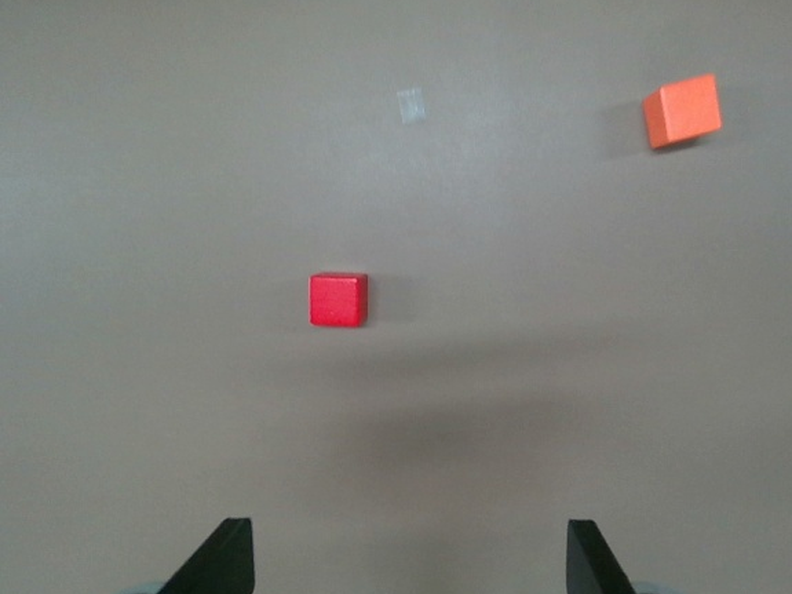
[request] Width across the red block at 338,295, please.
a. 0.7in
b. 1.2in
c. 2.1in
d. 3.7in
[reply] c.
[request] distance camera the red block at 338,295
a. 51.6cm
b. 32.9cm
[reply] a.
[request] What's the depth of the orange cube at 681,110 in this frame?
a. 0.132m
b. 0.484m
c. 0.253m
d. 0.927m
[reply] b.
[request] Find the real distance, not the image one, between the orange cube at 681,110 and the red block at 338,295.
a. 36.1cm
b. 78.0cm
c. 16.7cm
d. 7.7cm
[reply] a.
